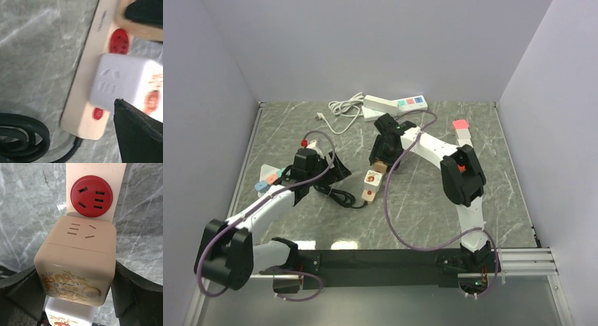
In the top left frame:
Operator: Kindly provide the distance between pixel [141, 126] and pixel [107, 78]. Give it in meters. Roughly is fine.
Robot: 0.12
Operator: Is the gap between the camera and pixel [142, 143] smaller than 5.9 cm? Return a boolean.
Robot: False
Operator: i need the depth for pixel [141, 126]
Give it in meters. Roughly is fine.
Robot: 0.10
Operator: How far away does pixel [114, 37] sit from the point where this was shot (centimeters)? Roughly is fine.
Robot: 25
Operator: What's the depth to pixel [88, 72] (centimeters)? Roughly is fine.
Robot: 26
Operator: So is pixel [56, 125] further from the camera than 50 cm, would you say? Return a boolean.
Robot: False
